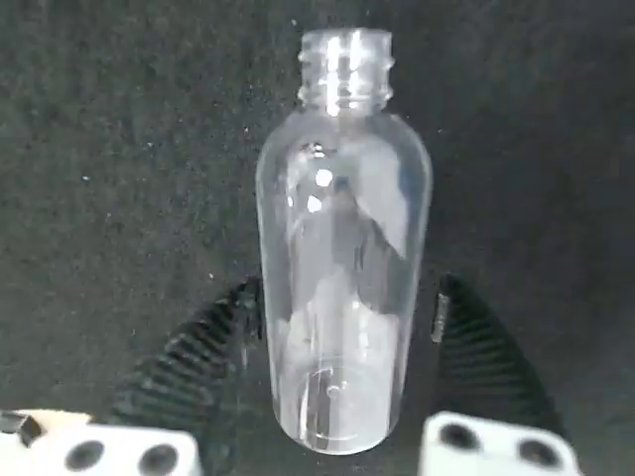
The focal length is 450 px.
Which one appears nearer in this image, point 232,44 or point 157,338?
point 232,44

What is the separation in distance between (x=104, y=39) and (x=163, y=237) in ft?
0.19

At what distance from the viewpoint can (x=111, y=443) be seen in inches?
2.97

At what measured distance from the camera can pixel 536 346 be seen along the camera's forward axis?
149 millimetres

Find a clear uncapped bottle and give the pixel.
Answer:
[342, 269]

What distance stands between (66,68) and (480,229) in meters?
0.12

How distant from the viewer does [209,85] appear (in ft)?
0.39

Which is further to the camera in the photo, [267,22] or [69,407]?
[69,407]

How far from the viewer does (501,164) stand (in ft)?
0.40

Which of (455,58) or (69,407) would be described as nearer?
(455,58)

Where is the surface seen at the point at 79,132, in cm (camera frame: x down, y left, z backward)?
(-2.8, 6.5, -12.7)

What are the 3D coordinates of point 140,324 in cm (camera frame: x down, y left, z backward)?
(3.2, 5.9, -15.6)

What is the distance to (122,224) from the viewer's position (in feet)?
0.46

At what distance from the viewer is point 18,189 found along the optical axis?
0.445 ft

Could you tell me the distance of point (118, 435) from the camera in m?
0.08

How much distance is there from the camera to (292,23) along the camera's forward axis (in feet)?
0.36

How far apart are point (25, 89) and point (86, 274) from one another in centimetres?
5.9

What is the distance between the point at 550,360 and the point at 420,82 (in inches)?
4.06
